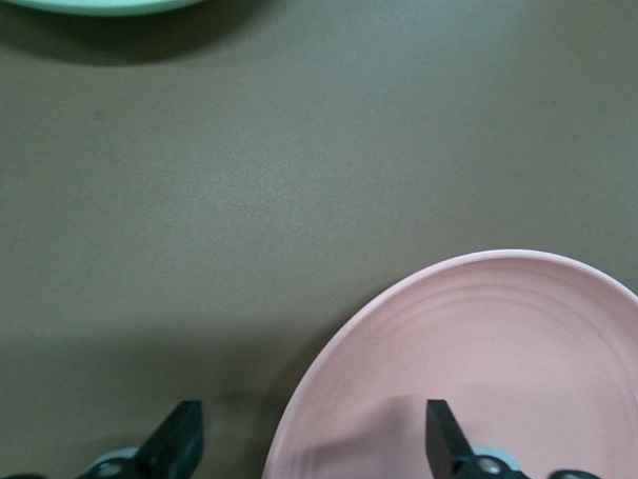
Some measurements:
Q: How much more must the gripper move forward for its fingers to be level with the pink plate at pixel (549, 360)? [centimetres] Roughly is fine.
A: 2 cm
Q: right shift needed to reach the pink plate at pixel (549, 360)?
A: yes
